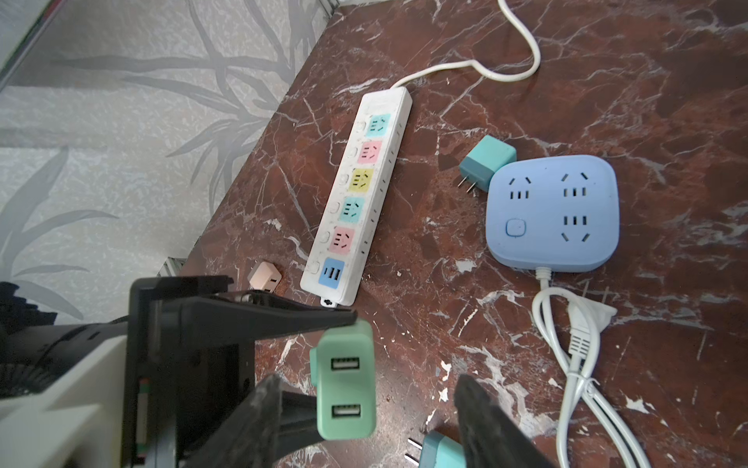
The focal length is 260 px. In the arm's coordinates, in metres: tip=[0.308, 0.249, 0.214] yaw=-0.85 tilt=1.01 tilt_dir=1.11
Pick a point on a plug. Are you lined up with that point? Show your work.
Plug: at (346, 380)
Going straight down, the gripper lands at: (471, 372)
Gap right in the image ≈ -0.016 m
Gap up in the image ≈ 0.001 m
Image right, in the arm's axes = (cos(yaw), sin(yaw)) = (cos(-0.85), sin(-0.85)) = (0.660, -0.751)
Image up, in the arm's axes = (-sin(yaw), cos(yaw)) = (0.751, 0.660)
Move = gap right × image right + gap up × image up = -0.016 × (0.660, -0.751) + 0.001 × (0.751, 0.660) = (-0.010, 0.013) m
Target = tip + move = (0.308, 0.249) + (-0.010, 0.013) = (0.298, 0.262) m
Distance to move = √((-0.010)² + 0.013²) = 0.016 m
Lined up (within 0.02 m)? 0.016 < 0.02, so yes
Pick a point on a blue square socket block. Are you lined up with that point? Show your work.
Blue square socket block: at (554, 211)
Going straight down, the gripper lands at: (471, 372)
Gap right in the image ≈ 0.098 m
Gap up in the image ≈ 0.123 m
Image right, in the arm's axes = (cos(yaw), sin(yaw)) = (cos(-0.85), sin(-0.85)) = (0.660, -0.751)
Image up, in the arm's axes = (-sin(yaw), cos(yaw)) = (0.751, 0.660)
Move = gap right × image right + gap up × image up = 0.098 × (0.660, -0.751) + 0.123 × (0.751, 0.660) = (0.157, 0.008) m
Target = tip + move = (0.308, 0.249) + (0.157, 0.008) = (0.465, 0.257) m
Distance to move = √(0.157² + 0.008²) = 0.157 m
Lined up (within 0.02 m)? 0.157 ≥ 0.02, so no
